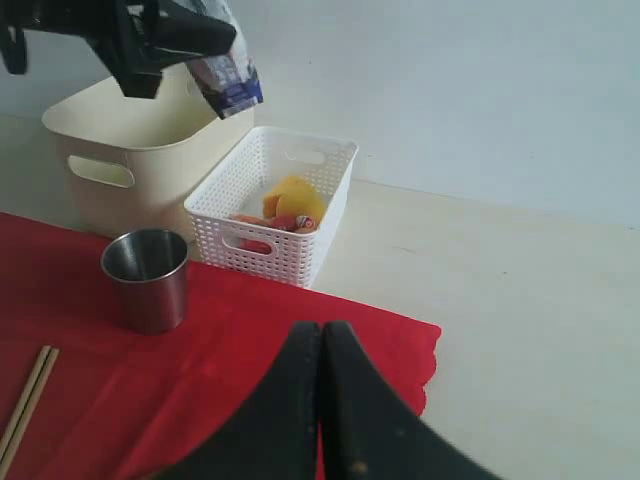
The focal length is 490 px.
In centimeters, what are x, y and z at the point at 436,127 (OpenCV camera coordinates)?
(15.7, -12.2, 65.2)

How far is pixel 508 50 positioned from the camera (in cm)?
56.9

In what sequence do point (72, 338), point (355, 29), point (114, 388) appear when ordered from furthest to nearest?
1. point (355, 29)
2. point (72, 338)
3. point (114, 388)

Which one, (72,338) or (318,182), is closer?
(72,338)

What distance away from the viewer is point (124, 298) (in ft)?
1.463

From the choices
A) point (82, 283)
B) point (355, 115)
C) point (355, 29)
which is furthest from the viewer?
point (355, 115)

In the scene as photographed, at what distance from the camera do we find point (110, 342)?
1.537 ft

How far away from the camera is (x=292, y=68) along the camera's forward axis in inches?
26.15

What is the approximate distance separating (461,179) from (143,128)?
1.490 feet

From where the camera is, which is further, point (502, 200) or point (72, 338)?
point (502, 200)

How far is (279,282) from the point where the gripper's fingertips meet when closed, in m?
0.411

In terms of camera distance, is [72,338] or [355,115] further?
[355,115]

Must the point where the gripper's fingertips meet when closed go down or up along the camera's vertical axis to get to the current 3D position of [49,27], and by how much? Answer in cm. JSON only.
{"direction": "up", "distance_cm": 16.0}

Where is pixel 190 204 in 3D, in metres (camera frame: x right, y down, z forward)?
(-0.134, -0.016, 0.520)

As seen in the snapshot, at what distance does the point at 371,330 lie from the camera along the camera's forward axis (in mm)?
483

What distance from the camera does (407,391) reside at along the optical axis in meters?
0.436

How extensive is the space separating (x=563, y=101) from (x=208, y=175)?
0.425 meters

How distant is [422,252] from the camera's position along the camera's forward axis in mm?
603

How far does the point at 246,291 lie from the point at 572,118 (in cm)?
43.3

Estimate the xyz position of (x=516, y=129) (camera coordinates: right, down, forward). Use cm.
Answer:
(24.9, -11.3, 62.2)

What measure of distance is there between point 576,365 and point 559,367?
0.70 inches

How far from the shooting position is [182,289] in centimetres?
46.9

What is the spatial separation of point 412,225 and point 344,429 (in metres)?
0.587

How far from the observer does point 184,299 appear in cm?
47.9

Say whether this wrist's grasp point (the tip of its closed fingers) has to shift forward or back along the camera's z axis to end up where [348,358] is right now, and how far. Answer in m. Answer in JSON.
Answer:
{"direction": "back", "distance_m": 0.024}

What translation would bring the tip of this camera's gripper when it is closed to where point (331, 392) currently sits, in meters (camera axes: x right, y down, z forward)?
(0.001, -0.003, -0.031)

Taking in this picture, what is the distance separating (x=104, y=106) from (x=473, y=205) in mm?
505
